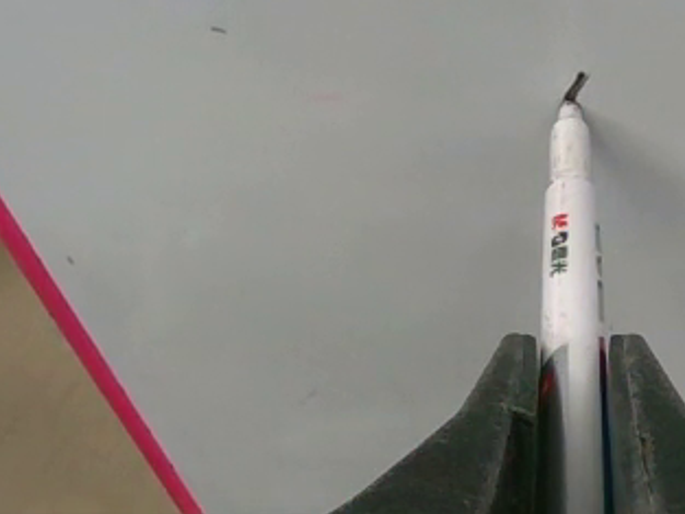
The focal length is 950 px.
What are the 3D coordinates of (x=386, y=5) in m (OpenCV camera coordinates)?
(0.009, -0.048, 0.184)

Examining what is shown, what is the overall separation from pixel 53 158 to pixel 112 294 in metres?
0.04

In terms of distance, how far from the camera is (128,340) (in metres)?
0.25

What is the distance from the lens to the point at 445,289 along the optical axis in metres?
0.22

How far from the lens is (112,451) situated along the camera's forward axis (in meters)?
0.37

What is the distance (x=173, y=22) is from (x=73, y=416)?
222 millimetres

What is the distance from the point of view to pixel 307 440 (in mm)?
266

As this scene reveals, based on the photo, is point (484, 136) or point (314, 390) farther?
point (314, 390)

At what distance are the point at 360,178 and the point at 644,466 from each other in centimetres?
13.0

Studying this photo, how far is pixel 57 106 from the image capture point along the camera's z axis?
21.2cm

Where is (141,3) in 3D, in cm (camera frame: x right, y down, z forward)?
(-3.6, -4.8, 19.4)

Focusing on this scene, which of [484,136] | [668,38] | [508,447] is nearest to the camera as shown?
[508,447]

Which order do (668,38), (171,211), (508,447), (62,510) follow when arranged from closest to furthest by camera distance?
(508,447) → (668,38) → (171,211) → (62,510)

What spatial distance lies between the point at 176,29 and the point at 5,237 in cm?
7.2

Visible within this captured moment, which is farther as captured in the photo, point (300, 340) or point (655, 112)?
point (300, 340)

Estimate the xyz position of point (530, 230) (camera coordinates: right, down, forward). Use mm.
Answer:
(42, -6, 210)

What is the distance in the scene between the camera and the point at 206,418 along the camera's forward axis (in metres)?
0.27

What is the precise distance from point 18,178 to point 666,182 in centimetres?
13.9

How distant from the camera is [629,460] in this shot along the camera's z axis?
8.9 centimetres

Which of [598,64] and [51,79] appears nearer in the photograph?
[598,64]

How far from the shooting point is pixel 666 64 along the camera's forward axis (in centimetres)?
17.9

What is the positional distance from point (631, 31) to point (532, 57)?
20mm

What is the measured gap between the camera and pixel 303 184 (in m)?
0.21
